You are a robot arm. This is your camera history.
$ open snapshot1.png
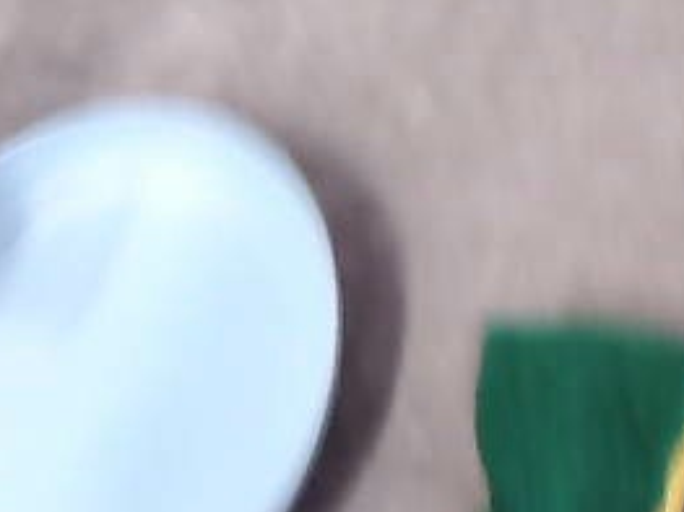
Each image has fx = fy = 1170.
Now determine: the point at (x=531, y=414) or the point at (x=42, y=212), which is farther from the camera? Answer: The point at (x=42, y=212).
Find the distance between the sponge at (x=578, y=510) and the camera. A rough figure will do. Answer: 0.30 meters.
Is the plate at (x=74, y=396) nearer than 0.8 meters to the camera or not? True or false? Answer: True.
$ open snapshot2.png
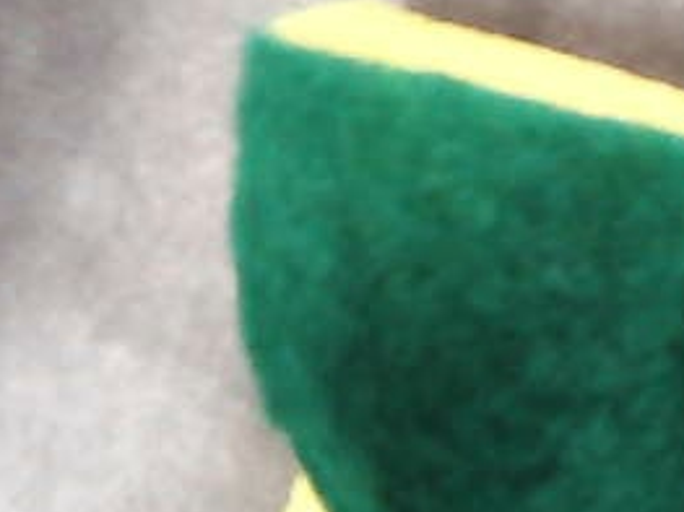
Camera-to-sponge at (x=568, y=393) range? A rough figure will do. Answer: 0.11 meters.
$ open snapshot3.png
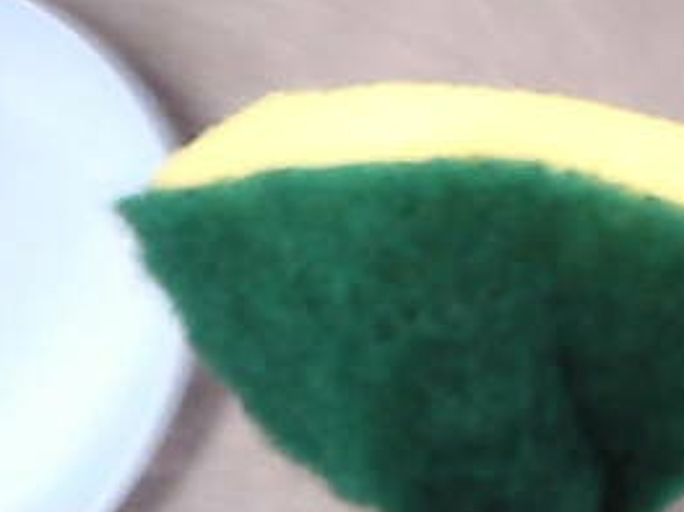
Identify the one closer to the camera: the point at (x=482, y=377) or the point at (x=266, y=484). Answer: The point at (x=482, y=377).
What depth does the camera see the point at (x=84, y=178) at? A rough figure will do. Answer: 0.34 meters.
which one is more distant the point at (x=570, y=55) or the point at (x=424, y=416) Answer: The point at (x=570, y=55).
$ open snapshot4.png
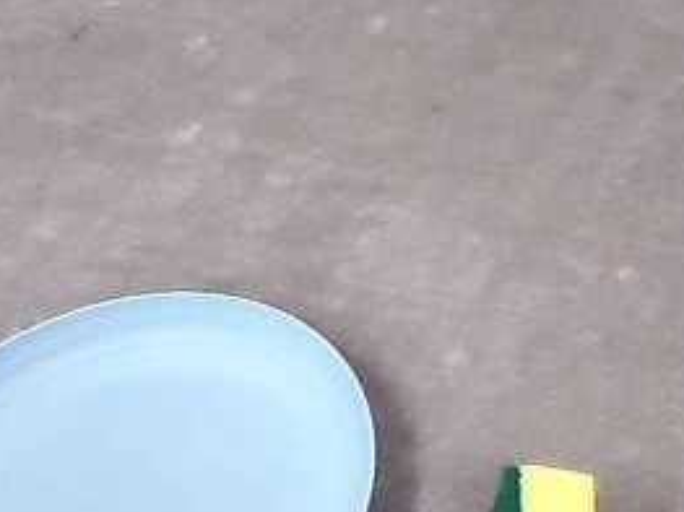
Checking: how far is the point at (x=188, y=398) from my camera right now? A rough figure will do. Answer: 0.50 meters.
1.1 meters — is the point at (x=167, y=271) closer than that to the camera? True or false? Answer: True.
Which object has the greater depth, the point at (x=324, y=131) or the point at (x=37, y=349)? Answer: The point at (x=324, y=131).
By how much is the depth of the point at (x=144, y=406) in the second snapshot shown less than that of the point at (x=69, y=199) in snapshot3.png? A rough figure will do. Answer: 0.19 meters.
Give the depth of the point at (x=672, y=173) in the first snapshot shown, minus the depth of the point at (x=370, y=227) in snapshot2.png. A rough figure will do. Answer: 0.26 meters.
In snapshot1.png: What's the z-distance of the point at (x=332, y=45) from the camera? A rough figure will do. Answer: 0.47 meters.
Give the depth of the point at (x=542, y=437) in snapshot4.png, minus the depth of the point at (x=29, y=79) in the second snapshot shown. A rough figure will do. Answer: 0.30 meters.
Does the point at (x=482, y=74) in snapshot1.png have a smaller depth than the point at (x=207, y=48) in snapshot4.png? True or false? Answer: True.
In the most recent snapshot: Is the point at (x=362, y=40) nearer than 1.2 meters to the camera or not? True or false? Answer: True.
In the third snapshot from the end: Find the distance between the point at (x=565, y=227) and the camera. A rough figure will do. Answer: 0.11 meters.
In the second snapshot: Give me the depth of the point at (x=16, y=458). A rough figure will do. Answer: 0.15 meters.
